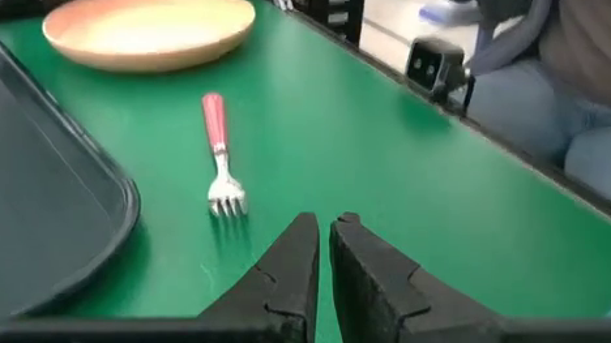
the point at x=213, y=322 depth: 3.4 centimeters
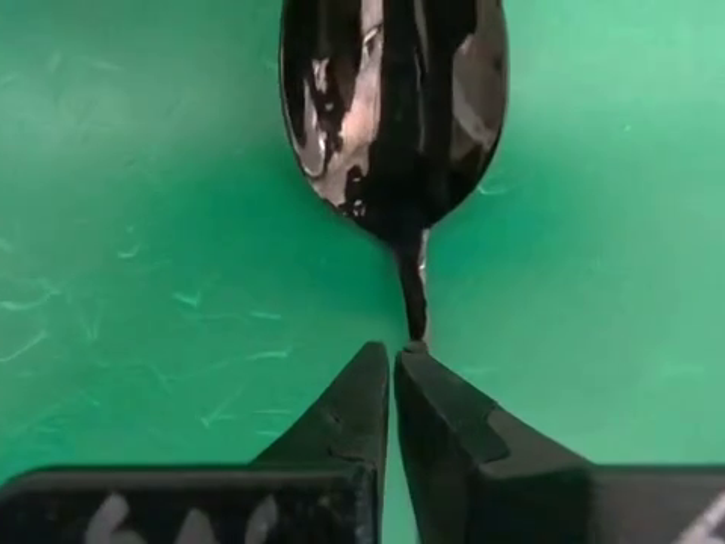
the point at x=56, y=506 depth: 3.3 centimeters
